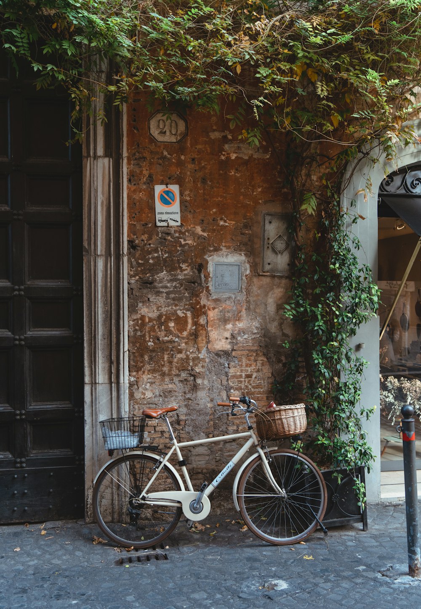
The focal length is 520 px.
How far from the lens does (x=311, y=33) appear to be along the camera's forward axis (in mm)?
4191

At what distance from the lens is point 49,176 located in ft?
15.1

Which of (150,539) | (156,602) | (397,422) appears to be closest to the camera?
(156,602)

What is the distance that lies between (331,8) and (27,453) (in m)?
4.58

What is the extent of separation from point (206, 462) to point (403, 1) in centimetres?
423

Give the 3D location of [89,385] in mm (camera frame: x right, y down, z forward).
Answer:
(-1044, 703, 4543)

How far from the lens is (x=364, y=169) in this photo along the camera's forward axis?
4996 millimetres

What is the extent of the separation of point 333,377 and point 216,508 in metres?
1.61

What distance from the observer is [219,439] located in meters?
4.25

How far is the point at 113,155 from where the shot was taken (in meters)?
4.57

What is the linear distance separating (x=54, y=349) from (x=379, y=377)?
306 cm

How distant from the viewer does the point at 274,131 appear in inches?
192

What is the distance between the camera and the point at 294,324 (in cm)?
498

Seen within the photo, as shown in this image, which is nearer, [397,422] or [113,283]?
[113,283]

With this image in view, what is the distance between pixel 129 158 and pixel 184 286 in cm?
123

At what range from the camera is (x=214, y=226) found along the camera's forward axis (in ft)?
15.8

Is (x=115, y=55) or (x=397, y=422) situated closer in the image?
(x=115, y=55)

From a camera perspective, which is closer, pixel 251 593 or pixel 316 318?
pixel 251 593

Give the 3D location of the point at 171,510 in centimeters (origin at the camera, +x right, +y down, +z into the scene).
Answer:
(-32, 170, 431)

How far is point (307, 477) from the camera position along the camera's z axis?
4.30 meters

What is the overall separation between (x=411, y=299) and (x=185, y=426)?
2.83m

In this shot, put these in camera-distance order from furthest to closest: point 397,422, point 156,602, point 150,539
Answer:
point 397,422, point 150,539, point 156,602

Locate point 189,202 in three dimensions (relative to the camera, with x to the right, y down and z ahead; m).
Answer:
(-0.19, -0.92, 4.76)
